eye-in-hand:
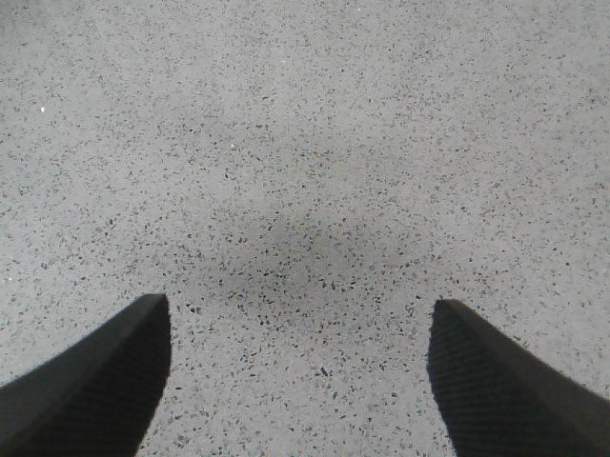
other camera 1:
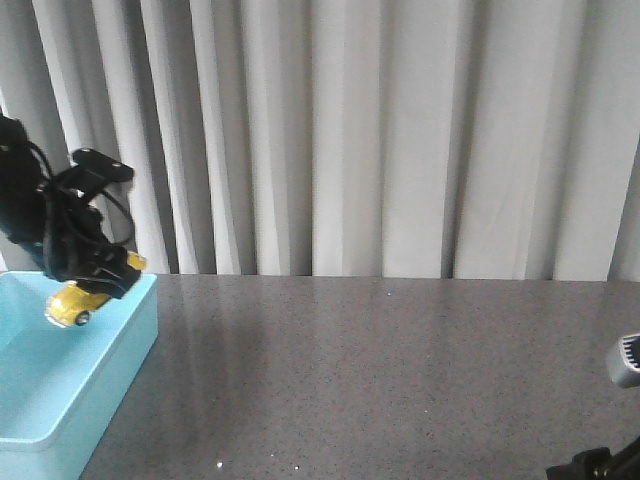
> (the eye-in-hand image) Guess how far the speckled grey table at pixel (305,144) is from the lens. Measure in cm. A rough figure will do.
33 cm
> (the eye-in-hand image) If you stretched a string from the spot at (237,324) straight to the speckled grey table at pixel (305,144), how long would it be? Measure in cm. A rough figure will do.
13 cm
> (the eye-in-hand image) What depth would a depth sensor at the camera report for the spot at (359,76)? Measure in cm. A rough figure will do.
35 cm
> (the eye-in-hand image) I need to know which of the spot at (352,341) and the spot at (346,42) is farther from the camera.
The spot at (346,42)
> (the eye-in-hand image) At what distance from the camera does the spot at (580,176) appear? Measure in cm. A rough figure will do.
32 cm
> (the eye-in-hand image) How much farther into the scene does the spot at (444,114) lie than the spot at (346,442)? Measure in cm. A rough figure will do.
9 cm
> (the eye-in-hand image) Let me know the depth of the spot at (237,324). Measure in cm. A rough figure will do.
28 cm
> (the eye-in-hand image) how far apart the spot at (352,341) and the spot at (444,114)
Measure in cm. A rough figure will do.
18 cm
